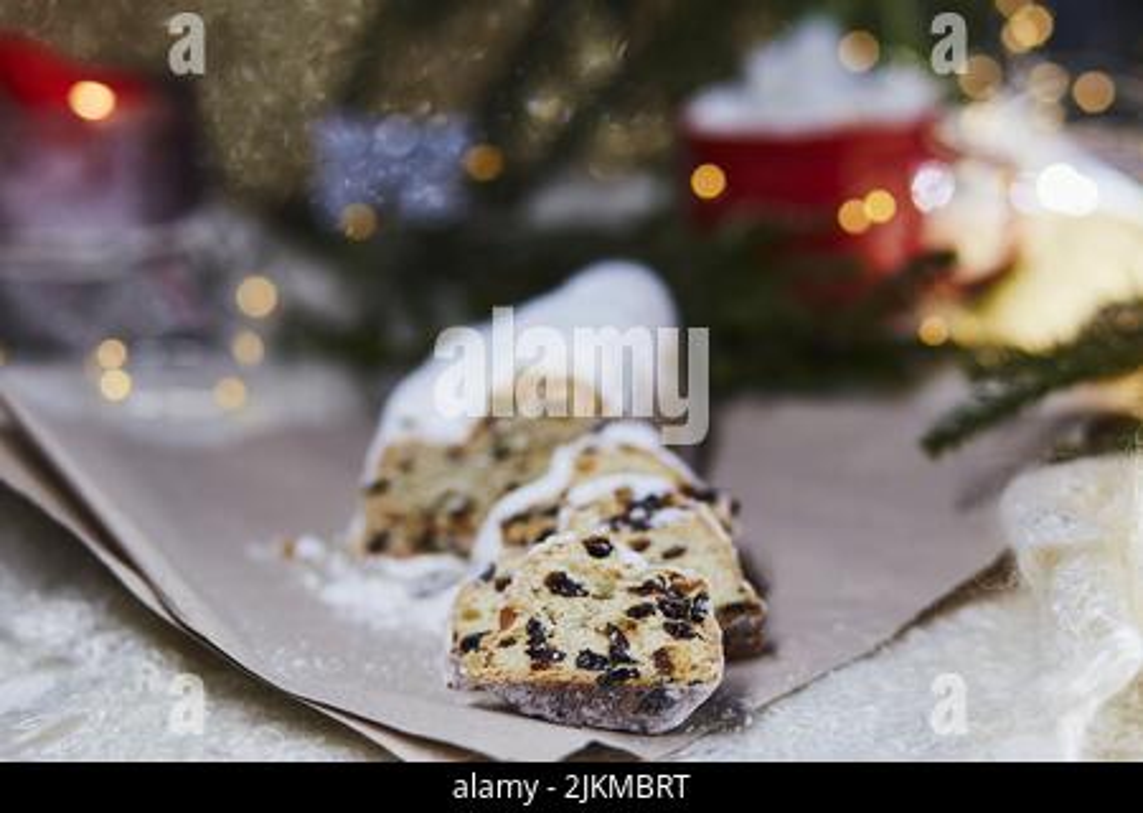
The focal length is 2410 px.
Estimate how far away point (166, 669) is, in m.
0.663
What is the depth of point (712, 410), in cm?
83.5
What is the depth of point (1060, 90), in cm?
108.7
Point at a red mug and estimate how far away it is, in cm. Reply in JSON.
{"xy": [821, 186], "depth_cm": 86.7}
